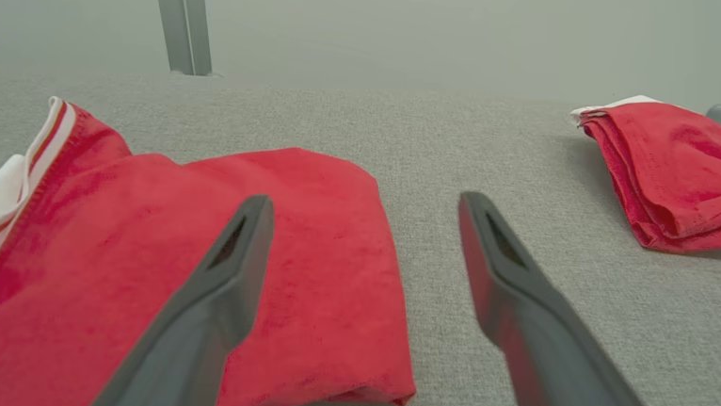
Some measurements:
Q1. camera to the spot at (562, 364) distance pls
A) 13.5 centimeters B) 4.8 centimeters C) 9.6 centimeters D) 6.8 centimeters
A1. D

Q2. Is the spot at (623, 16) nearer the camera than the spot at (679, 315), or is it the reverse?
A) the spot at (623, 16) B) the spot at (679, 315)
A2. B

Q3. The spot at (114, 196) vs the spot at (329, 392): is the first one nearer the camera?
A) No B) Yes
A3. A

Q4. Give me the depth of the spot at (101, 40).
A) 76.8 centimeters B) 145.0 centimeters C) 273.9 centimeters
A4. A

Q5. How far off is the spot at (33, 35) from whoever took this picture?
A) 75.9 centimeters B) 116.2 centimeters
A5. A

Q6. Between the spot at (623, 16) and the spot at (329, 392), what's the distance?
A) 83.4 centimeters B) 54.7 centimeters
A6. A

